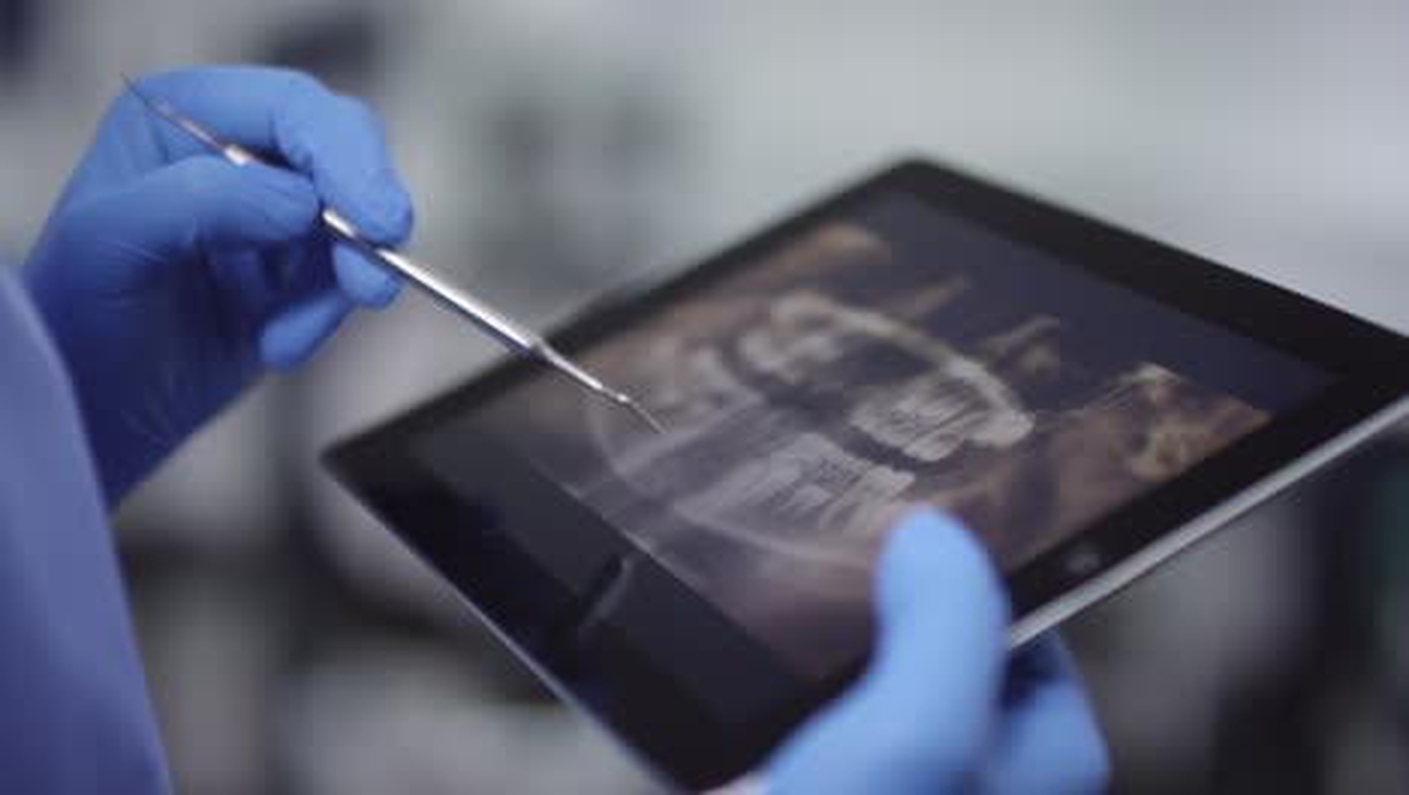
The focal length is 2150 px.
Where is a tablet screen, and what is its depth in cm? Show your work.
Location: (883, 411)
Endpoints: (432, 456), (1326, 374)
Span in pixels = √((1326 - 432)² + (456 - 374)²) = 898 px
Actual span ≈ 20.0 cm
Distance from the camera = focal length · actual span / span in pixels = 2150 · 20.0 / 898 = 47.9 cm
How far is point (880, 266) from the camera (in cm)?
52.4
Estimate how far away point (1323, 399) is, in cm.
44.2
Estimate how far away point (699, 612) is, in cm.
45.5
